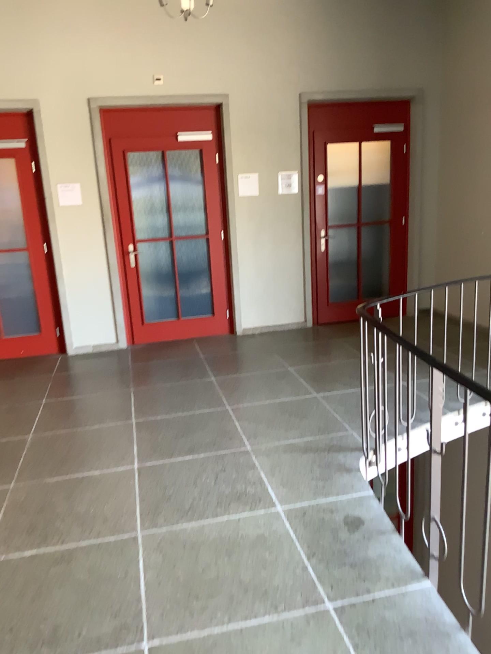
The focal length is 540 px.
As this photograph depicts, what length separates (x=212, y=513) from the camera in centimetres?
268

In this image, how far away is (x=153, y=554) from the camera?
2.39 m

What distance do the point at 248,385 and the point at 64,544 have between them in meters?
2.10

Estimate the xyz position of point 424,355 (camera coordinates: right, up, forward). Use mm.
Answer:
(749, -147, 2260)

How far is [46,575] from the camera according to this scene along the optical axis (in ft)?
7.56

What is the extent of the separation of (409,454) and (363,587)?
1.86ft

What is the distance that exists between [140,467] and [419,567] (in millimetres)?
1618

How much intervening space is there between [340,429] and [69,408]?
2023 millimetres

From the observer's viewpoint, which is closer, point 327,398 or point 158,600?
point 158,600

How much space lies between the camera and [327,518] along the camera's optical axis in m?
2.59

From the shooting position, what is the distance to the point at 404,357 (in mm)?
2303

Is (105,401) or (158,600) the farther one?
(105,401)

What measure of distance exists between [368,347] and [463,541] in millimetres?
1130

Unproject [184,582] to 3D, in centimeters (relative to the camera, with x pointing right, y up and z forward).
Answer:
(-25, -107, 221)

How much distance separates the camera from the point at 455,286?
135 inches

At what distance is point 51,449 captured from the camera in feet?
11.3

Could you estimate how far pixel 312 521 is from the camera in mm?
2578

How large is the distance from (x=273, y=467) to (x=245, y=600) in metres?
1.03

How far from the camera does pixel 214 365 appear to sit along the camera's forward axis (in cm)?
487

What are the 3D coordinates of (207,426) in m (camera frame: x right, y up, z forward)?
(-0.25, -0.72, 3.66)
